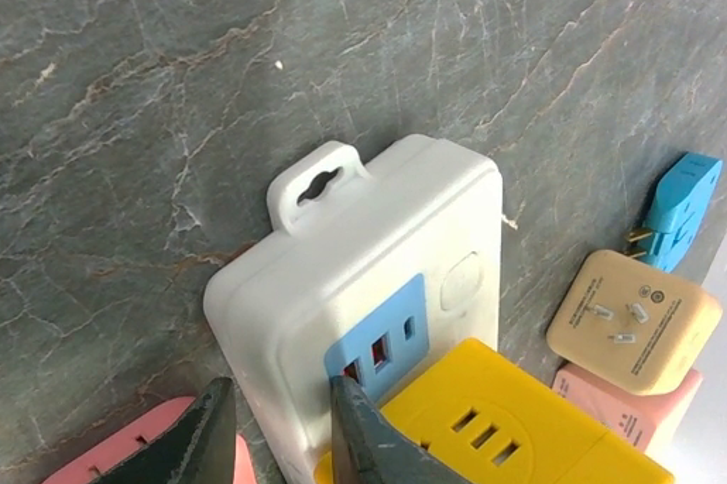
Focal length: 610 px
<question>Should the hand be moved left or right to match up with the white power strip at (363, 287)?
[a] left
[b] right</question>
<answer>[b]</answer>
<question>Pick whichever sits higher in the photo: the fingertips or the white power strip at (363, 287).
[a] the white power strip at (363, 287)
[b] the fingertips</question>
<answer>[a]</answer>
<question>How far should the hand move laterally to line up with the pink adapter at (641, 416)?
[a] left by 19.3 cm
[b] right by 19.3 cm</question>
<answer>[b]</answer>
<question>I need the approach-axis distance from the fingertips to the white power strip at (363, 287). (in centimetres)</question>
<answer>1.0 cm</answer>
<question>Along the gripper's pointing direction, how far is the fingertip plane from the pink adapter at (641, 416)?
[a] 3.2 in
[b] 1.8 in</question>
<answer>[a]</answer>
